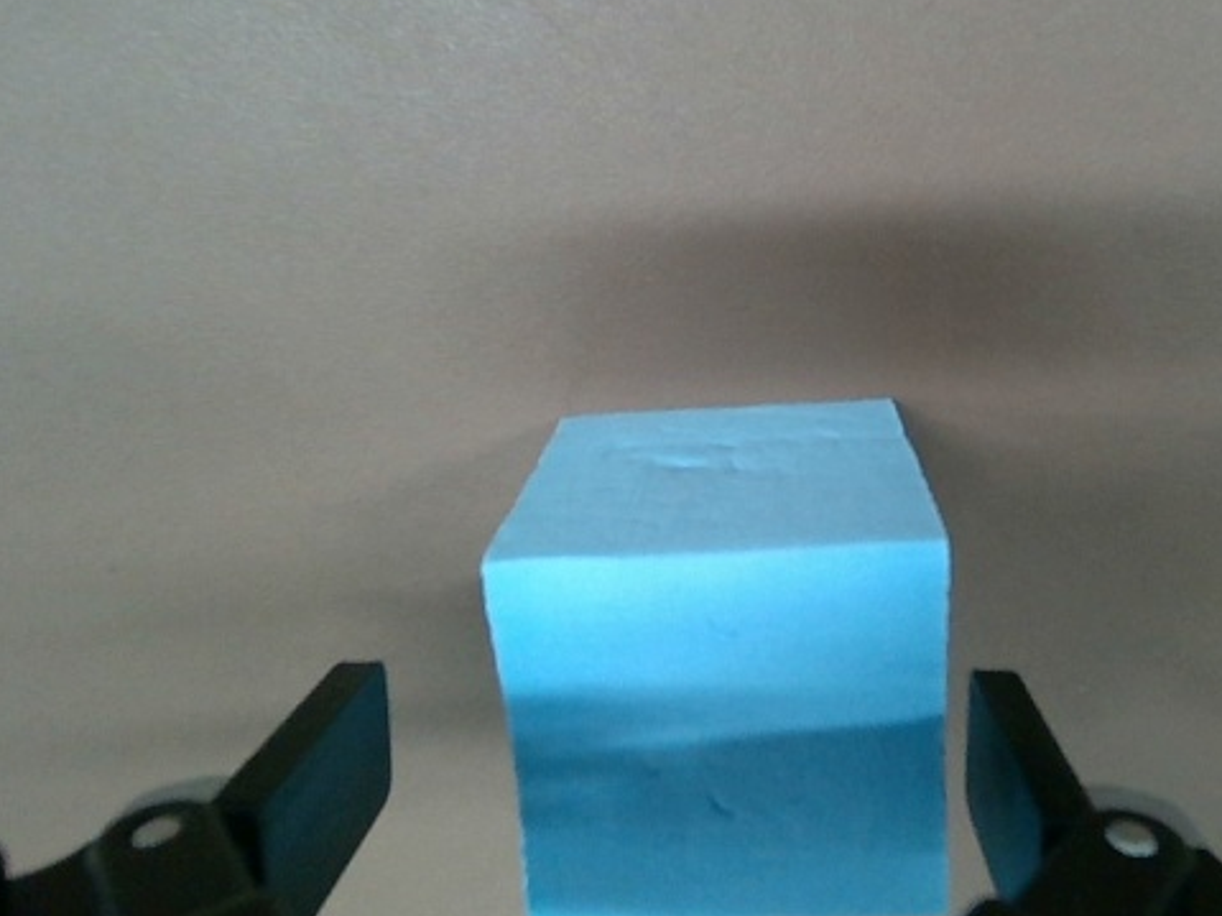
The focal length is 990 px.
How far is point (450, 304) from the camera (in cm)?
17.9
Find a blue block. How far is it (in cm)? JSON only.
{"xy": [720, 583], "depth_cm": 12.6}
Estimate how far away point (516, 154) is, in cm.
17.3
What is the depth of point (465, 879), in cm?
20.7
